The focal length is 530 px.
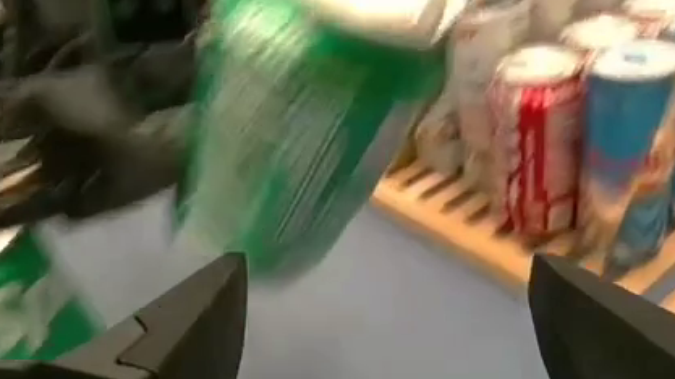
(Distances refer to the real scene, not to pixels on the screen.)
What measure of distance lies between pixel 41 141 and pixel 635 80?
0.977 feet

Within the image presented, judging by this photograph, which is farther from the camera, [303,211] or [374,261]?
[374,261]

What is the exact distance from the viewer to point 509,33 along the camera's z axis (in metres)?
0.365

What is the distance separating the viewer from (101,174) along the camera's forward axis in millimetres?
218

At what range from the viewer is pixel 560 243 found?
0.374 metres

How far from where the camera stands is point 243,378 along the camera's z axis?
335 mm

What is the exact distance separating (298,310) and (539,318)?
0.295 m

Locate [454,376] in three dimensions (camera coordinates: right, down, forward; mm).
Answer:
(68, 109, 303)

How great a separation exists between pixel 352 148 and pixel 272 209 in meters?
0.033

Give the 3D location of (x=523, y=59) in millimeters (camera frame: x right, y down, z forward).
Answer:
(124, -87, 347)

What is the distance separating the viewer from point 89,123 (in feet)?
0.691

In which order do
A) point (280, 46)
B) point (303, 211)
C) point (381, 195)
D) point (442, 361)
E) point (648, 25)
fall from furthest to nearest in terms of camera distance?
point (381, 195)
point (648, 25)
point (442, 361)
point (303, 211)
point (280, 46)

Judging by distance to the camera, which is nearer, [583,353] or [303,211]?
[583,353]

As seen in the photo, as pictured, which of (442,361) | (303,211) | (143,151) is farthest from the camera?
(442,361)

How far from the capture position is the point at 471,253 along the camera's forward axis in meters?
0.384

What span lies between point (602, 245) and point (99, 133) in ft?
1.028

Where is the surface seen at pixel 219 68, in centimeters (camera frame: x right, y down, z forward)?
(-3.3, -3.3, 14.5)

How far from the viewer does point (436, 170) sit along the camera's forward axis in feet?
1.607

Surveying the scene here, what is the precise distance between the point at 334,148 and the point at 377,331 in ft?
0.758

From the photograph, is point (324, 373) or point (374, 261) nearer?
point (324, 373)

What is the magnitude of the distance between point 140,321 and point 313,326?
0.986 ft

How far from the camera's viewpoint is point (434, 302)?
0.360 metres

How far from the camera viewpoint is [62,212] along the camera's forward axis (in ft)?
0.754
